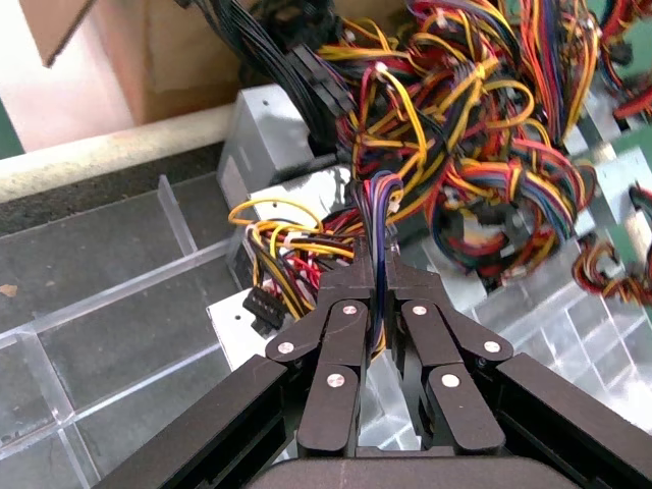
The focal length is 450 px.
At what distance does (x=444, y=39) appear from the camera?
0.286m

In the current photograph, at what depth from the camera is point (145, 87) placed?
0.389 meters

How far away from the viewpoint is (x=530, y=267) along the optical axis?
0.310 meters

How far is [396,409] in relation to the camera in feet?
1.497

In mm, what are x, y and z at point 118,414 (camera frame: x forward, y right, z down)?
(375, -172, 142)

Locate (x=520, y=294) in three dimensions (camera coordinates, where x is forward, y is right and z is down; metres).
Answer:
(0.567, 0.254, 0.066)

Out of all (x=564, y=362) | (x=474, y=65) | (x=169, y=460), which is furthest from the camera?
(x=564, y=362)

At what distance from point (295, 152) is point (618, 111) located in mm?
375

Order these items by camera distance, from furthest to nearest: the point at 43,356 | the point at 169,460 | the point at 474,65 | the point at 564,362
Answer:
the point at 564,362, the point at 43,356, the point at 474,65, the point at 169,460

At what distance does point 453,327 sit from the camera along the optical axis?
0.357 feet

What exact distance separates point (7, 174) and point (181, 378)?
209mm

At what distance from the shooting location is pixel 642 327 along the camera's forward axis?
23.07 inches

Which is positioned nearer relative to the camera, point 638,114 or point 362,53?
point 362,53

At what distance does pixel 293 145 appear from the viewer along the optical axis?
0.320 metres

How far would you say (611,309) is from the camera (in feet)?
1.963

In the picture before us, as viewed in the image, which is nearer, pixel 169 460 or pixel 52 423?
pixel 169 460

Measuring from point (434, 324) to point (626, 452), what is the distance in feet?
0.155

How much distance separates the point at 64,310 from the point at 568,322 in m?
0.568

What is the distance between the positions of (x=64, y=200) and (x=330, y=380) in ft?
1.245

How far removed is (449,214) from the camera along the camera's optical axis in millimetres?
309

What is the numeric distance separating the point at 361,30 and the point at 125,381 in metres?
0.353

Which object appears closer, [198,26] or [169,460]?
[169,460]

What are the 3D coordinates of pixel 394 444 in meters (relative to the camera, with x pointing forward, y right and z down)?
(0.442, 0.070, 0.203)
